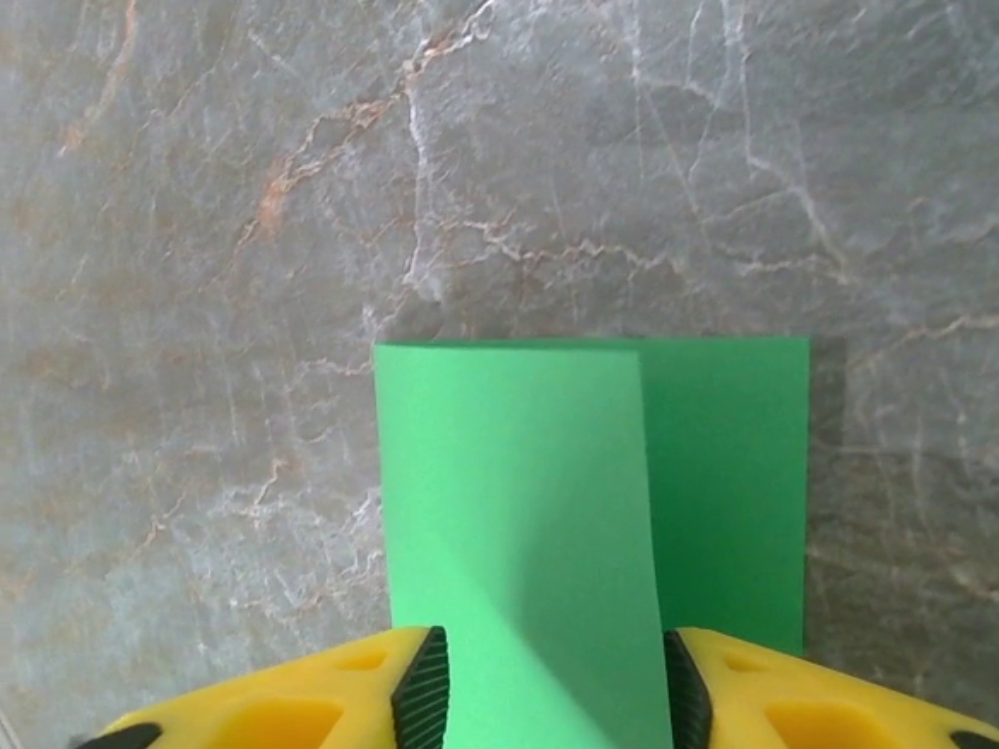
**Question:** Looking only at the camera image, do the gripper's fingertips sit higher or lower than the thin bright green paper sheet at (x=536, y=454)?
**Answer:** Lower.

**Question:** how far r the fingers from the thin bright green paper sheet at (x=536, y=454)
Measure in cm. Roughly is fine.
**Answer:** ~3 cm.

